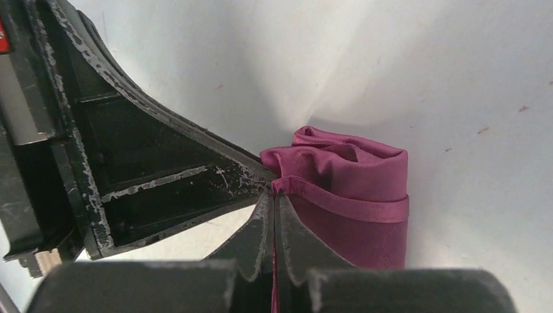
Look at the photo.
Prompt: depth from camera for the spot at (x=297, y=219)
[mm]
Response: 111

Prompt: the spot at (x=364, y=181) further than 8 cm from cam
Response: yes

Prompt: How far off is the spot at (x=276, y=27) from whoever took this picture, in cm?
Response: 16.9

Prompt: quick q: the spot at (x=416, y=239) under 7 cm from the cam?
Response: no

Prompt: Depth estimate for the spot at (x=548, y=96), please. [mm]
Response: 120

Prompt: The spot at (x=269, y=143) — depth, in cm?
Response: 17.8

